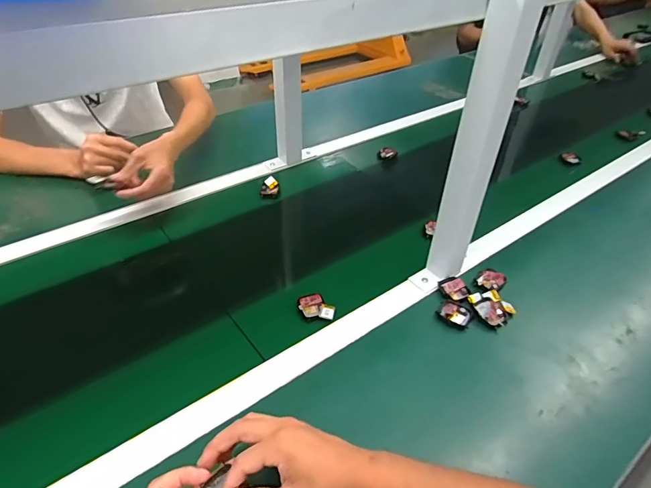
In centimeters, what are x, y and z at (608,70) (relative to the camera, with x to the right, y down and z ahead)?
(79.9, -49.2, 119.8)

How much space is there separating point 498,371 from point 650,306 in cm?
25.0

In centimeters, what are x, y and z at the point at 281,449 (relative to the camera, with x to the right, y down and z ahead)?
(-3.6, 17.2, 35.5)

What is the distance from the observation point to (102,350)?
1.26 metres

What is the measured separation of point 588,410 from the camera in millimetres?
485

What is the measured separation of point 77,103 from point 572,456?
1.09 meters

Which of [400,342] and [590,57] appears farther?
[590,57]

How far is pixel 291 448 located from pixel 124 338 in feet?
3.60

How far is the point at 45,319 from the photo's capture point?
116.3 cm

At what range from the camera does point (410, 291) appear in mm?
630

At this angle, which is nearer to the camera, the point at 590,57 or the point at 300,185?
the point at 300,185

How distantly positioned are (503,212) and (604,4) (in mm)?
1876

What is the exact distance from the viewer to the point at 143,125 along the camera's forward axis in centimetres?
106.4

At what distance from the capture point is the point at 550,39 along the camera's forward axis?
1185mm

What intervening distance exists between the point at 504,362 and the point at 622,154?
2.433ft

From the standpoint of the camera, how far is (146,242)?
83.3cm

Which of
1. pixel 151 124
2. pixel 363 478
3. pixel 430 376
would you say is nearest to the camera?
pixel 363 478

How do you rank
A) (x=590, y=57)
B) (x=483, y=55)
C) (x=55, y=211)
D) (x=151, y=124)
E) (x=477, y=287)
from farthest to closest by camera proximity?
(x=590, y=57), (x=151, y=124), (x=55, y=211), (x=477, y=287), (x=483, y=55)

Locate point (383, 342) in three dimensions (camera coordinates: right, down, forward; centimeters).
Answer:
(7.6, 12.8, 55.5)

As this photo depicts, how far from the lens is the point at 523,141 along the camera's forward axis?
134.5 centimetres

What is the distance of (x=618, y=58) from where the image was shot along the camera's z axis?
127.9cm

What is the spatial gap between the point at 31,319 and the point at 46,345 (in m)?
0.08

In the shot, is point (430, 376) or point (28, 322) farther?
point (28, 322)
